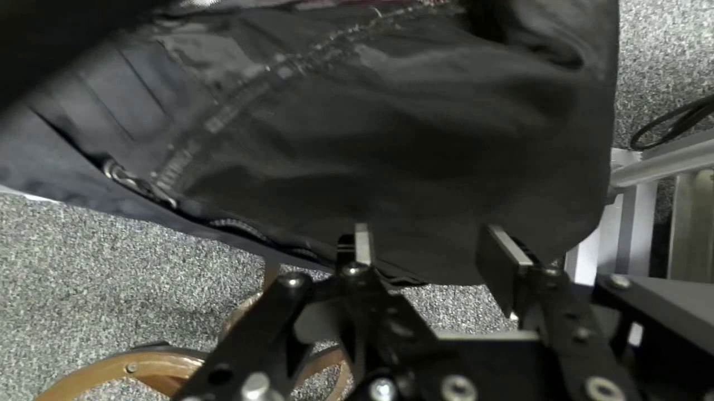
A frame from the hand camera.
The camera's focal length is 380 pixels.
1. What is the distance between the camera and the point at column 343, row 369? A rough figure will do.
76cm
2. What is the true 3D distance from the point at column 491, row 319 to the point at column 343, row 369? A rough figure will do.
34cm
3. Tell me the distance from the camera to the point at column 669, row 44. A rough figure will do.
91cm
4. So which is further, the point at column 642, row 167 or the point at column 491, row 319?
the point at column 491, row 319
5. Tell me if the point at column 28, row 275 is beyond 200cm from the camera. Answer yes or no.
no
6. what depth is the point at column 432, row 297 at
A rough figure will do.
85cm
7. Work out how far the point at column 28, row 275 is from the point at column 669, row 44. A rough figure will do.
160cm
8. Estimate the distance from the camera to the point at column 20, row 221. A rough figure will do.
90cm
